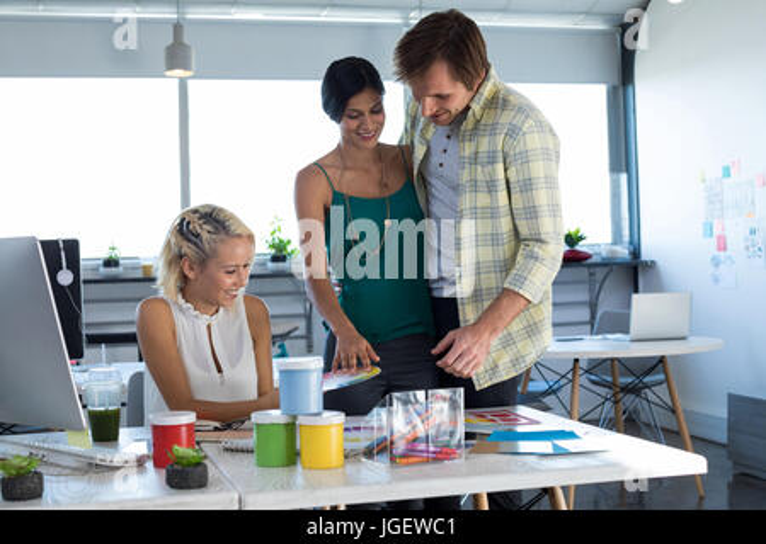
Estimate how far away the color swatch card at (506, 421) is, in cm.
180.5
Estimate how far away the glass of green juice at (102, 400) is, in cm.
176.3
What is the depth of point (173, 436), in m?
1.47
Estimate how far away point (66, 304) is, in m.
2.64
